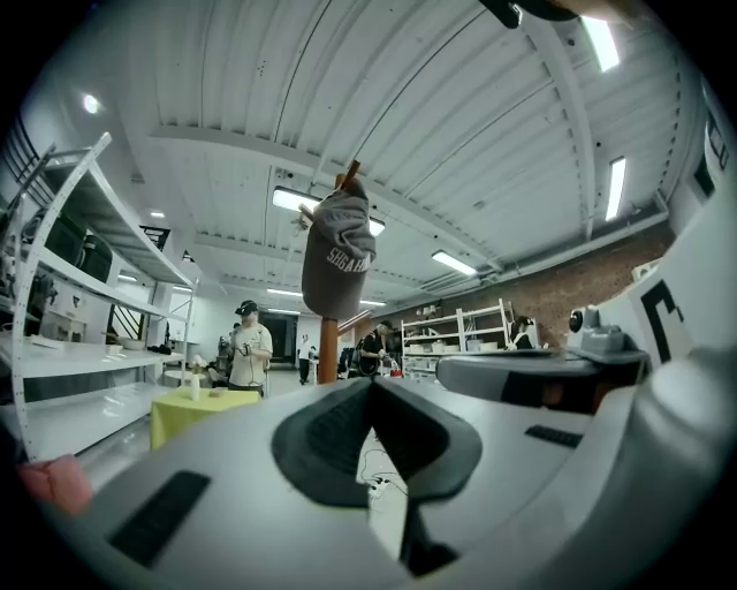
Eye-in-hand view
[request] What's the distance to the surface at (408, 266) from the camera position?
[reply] Around 3.58 m
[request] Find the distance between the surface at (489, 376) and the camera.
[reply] Around 0.08 m
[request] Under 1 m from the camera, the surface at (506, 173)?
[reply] Nope
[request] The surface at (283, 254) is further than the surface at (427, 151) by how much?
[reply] Around 1.51 m
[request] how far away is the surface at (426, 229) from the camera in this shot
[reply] Around 2.38 m
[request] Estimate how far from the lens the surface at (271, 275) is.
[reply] Around 3.71 m
